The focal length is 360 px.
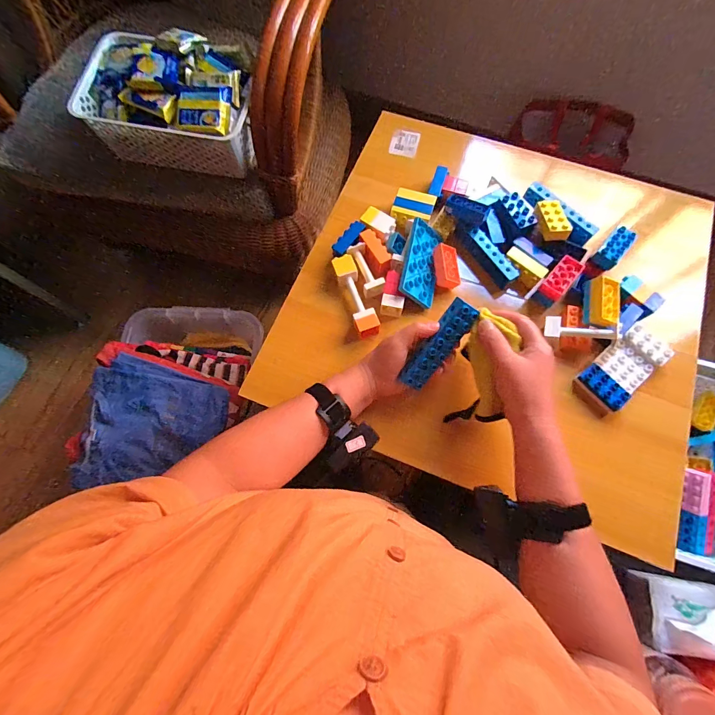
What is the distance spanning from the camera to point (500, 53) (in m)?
1.017

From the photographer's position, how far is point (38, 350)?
3.293 ft

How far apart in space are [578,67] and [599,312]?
962mm

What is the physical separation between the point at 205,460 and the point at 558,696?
1.051ft

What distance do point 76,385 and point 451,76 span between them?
1.448 m

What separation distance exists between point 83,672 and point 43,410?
3.793 ft

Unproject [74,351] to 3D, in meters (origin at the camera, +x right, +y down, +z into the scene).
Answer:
(-0.825, -0.017, 1.043)

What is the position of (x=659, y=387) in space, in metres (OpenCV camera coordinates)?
(0.433, 0.043, 0.517)

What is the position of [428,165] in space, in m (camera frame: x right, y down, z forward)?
(0.129, -0.348, 0.651)

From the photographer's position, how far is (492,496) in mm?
421

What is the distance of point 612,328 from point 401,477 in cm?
35.2

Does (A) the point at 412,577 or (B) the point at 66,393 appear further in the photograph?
(B) the point at 66,393

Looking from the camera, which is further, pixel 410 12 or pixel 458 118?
pixel 458 118

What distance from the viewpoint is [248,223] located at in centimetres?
80.4

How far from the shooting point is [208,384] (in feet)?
2.190

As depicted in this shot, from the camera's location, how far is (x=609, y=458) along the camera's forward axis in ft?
1.604

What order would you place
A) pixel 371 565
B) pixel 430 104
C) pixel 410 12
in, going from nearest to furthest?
1. pixel 371 565
2. pixel 410 12
3. pixel 430 104

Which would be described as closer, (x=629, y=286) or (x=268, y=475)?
(x=268, y=475)

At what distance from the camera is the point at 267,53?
0.597 meters

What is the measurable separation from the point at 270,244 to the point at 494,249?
0.517 metres

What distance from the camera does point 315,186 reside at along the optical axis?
34.45 inches

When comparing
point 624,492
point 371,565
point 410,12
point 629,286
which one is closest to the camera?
point 371,565

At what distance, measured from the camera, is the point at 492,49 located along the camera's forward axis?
1.016 m
